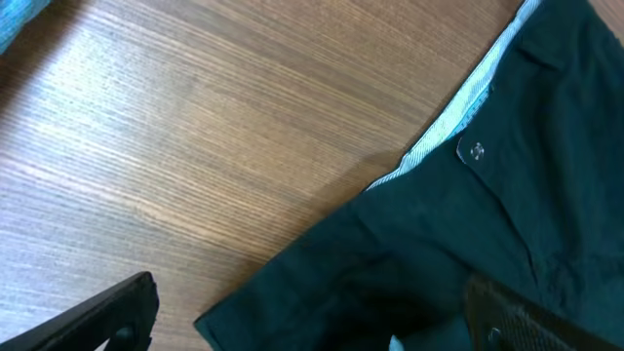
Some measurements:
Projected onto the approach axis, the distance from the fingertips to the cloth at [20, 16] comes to 11.7 cm.
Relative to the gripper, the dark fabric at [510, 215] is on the right.
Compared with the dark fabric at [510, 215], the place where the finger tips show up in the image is lower.
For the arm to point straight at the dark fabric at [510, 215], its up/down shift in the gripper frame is 9.1 cm down.
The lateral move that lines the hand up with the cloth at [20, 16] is 15.5 cm to the left.
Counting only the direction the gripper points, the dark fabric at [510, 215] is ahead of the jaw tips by 17.7 cm.
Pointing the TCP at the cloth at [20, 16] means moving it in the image up.
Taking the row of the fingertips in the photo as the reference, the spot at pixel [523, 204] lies above it.
